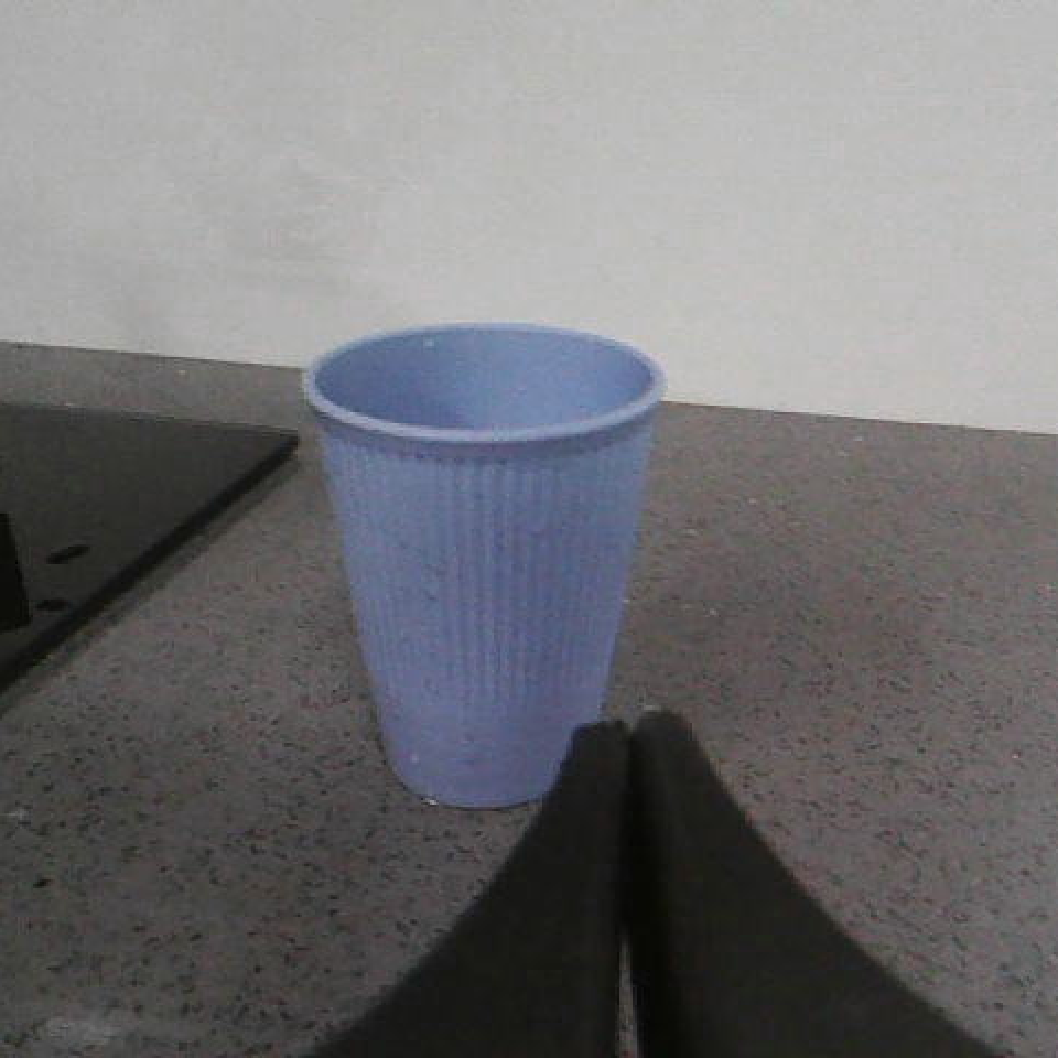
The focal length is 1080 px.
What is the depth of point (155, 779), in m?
0.278
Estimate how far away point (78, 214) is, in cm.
55.5
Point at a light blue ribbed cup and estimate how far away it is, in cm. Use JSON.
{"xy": [488, 446], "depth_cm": 21.4}
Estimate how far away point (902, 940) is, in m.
0.241
